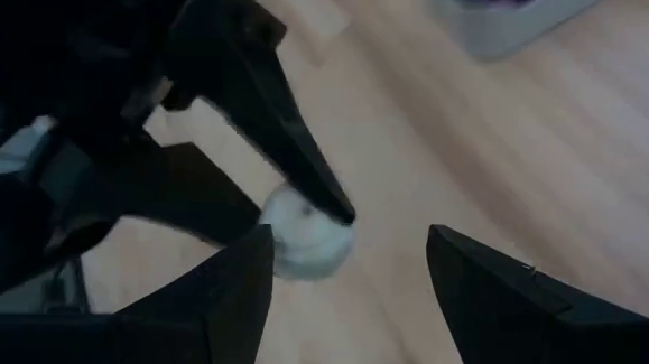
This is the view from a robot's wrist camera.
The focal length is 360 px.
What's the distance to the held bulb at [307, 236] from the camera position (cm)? 11.5
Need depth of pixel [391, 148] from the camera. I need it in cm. 35.5
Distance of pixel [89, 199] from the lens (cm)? 11.7
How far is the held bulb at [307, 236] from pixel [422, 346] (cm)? 22.8
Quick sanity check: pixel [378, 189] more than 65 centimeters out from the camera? Nope
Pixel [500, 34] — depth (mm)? 303
